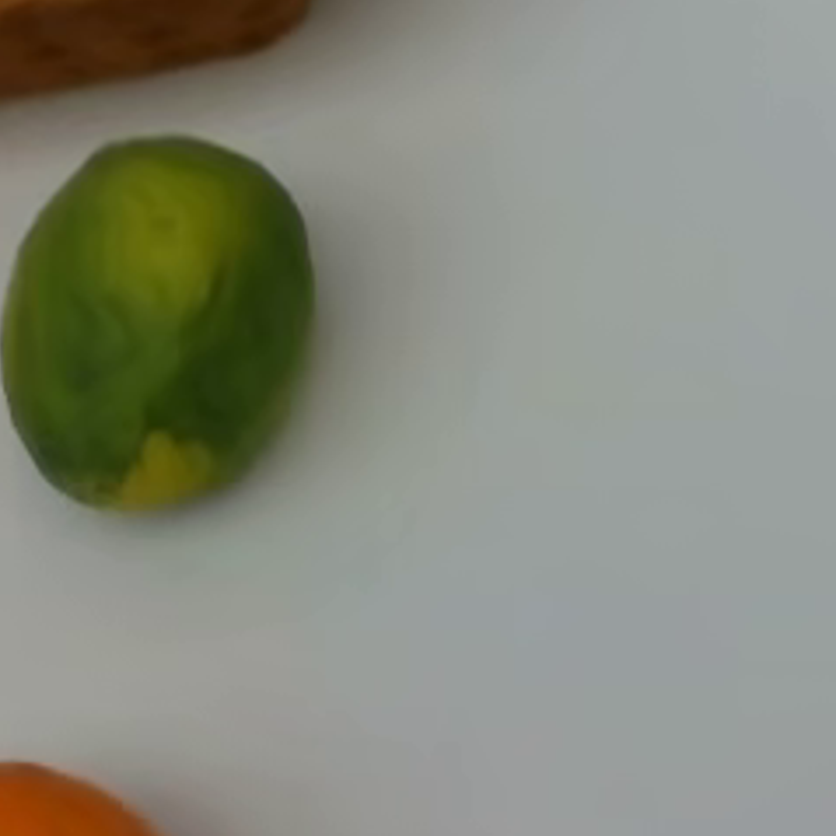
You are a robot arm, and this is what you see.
### Is the green fruit at pixel x=159, y=323 narrower than a width of 10 cm?
yes

### To sit in the horizontal centre of the image, should the green fruit at pixel x=159, y=323 move right or left?
right

